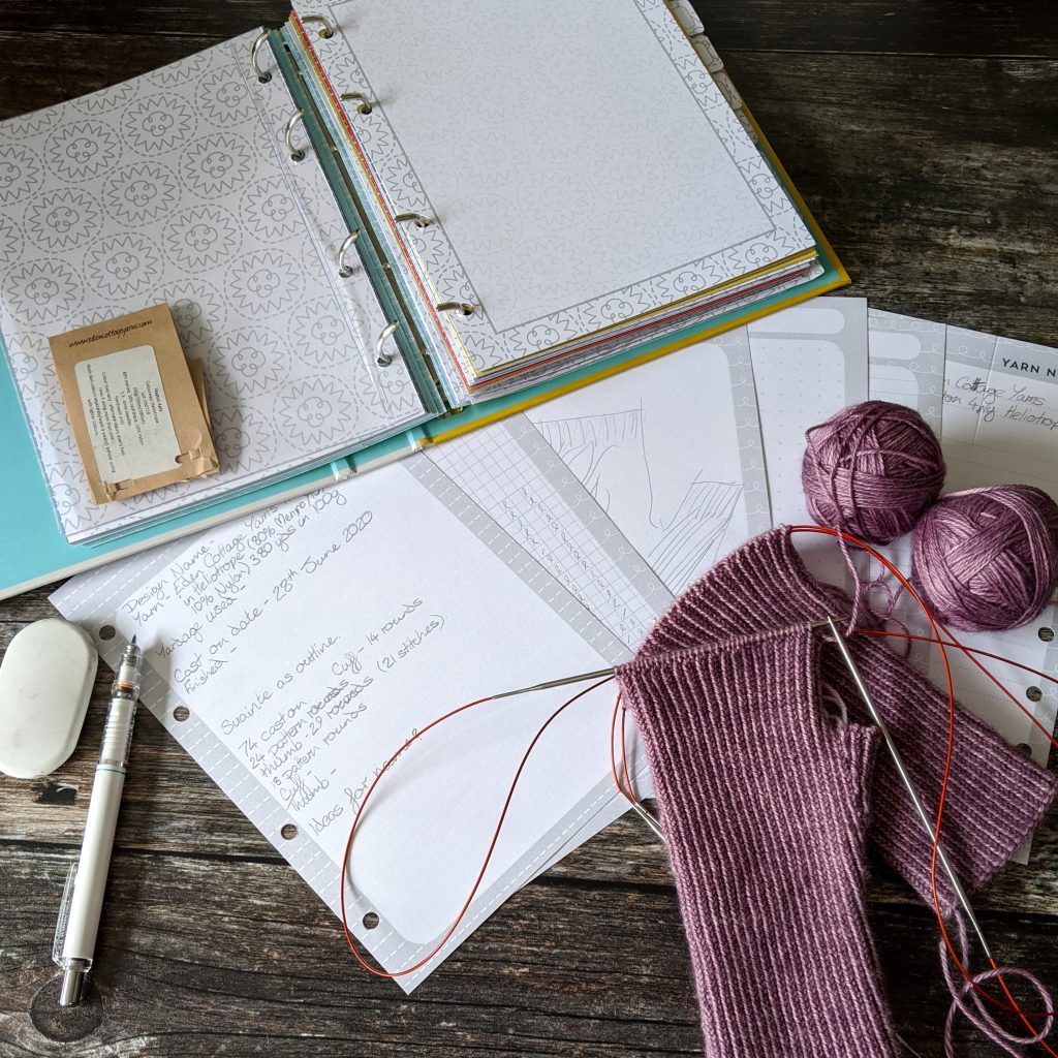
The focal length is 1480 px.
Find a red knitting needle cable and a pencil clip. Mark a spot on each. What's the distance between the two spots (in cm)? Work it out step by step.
Red knitting needle cable: at (488, 853), depth ~ 57.5 cm
Pencil clip: at (63, 914), depth ~ 57.0 cm
Offset across the image ~ 16.5 cm
Depth offset = 57.5 - 57.0 = 0.5 cm
Straight-line distance = sqrt(offset across the image**2 + depth offset**2) = sqrt(16.5**2 + 0.5**2) = 16.5 cm
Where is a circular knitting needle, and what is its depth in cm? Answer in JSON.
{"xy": [908, 782], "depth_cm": 55.4}
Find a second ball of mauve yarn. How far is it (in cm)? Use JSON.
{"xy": [872, 470], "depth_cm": 58.5}
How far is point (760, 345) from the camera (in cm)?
65.0
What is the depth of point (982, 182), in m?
0.68
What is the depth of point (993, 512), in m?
0.57
